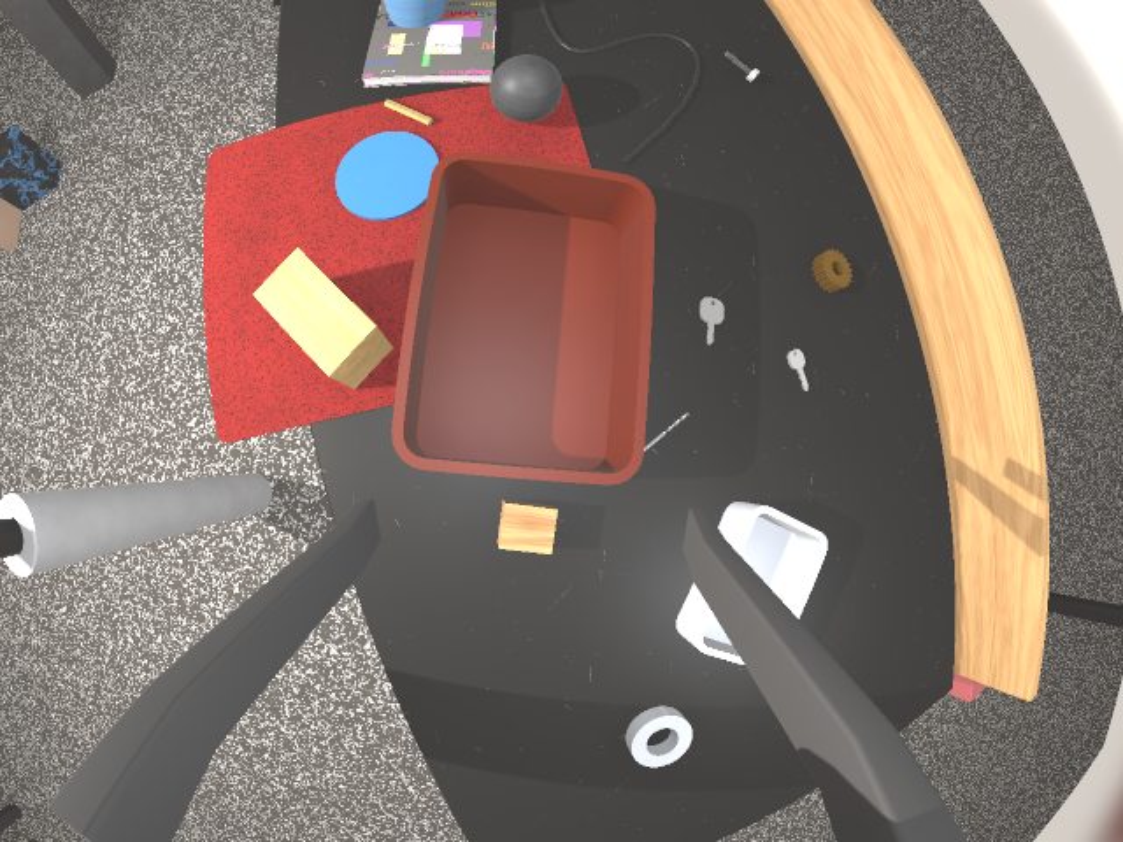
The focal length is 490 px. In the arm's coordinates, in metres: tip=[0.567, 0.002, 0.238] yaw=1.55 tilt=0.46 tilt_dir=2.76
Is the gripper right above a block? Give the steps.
Block: pixel (527, 527)
Going straight down, the gripper lands at: (495, 478)
Offset right in the image ≈ 0.023 m
Offset up in the image ≈ -0.035 m
Image right, in the arm's axes = (cos(yaw), sin(yaw)) = (cos(1.55), sin(1.55)) = (0.021, 1.000)
Image up, in the arm's axes = (-sin(yaw), cos(yaw)) = (-1.000, 0.021)
Move = offset right × image right + offset up × image up = 0.023 × (0.021, 1.000) + (-0.035) × (-1.000, 0.021) = (0.035, 0.022) m
Goal = tip + move = (0.567, 0.002) + (0.035, 0.022) = (0.602, 0.024) m
Length of the move = √(0.035² + 0.022²) = 0.041 m
Lined up (within 0.02 m)? 0.041 ≥ 0.02, so no
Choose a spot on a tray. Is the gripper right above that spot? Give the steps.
Tray: pixel (771, 558)
Going straight down, the gripper lands at: (495, 478)
Offset right in the image ≈ 0.256 m
Offset up in the image ≈ -0.076 m
Image right, in the arm's axes = (cos(yaw), sin(yaw)) = (cos(1.55), sin(1.55)) = (0.021, 1.000)
Image up, in the arm's axes = (-sin(yaw), cos(yaw)) = (-1.000, 0.021)
Move = offset right × image right + offset up × image up = 0.256 × (0.021, 1.000) + (-0.076) × (-1.000, 0.021) = (0.081, 0.254) m
Goal = tip + move = (0.567, 0.002) + (0.081, 0.254) = (0.648, 0.256) m
Length of the move = √(0.081² + 0.254²) = 0.267 m
Lined up (within 0.02 m)? 0.267 ≥ 0.02, so no
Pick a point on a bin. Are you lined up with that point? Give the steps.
Bin: pixel (529, 323)
Going straight down, the gripper lands at: (495, 478)
Offset right in the image ≈ 0.022 m
Offset up in the image ≈ 0.125 m
Image right, in the arm's axes = (cos(yaw), sin(yaw)) = (cos(1.55), sin(1.55)) = (0.021, 1.000)
Image up, in the arm's axes = (-sin(yaw), cos(yaw)) = (-1.000, 0.021)
Move = offset right × image right + offset up × image up = 0.022 × (0.021, 1.000) + 0.125 × (-1.000, 0.021) = (-0.125, 0.025) m
Goal = tip + move = (0.567, 0.002) + (-0.125, 0.025) = (0.442, 0.027) m
Length of the move = √((-0.125)² + 0.025²) = 0.127 m
Lined up (within 0.02 m)? 0.127 ≥ 0.02, so no
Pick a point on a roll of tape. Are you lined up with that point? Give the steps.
Roll of tape: pixel (667, 746)
Going straight down, the gripper lands at: (495, 478)
Offset right in the image ≈ 0.159 m
Offset up in the image ≈ -0.259 m
Image right, in the arm's axes = (cos(yaw), sin(yaw)) = (cos(1.55), sin(1.55)) = (0.021, 1.000)
Image up, in the arm's axes = (-sin(yaw), cos(yaw)) = (-1.000, 0.021)
Move = offset right × image right + offset up × image up = 0.159 × (0.021, 1.000) + (-0.259) × (-1.000, 0.021) = (0.262, 0.154) m
Goal = tip + move = (0.567, 0.002) + (0.262, 0.154) = (0.829, 0.156) m
Length of the move = √(0.262² + 0.154²) = 0.304 m
Lined up (within 0.02 m)? 0.304 ≥ 0.02, so no
